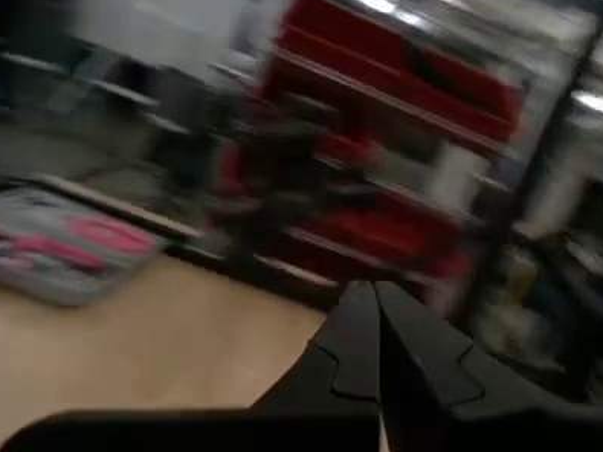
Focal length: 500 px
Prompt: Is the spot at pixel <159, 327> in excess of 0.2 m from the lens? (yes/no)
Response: Yes.

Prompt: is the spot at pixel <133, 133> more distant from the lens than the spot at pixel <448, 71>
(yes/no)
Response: Yes.

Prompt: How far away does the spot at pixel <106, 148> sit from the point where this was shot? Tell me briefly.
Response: Looks like 4.09 m.

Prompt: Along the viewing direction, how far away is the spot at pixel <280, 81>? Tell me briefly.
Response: Roughly 2.12 m.

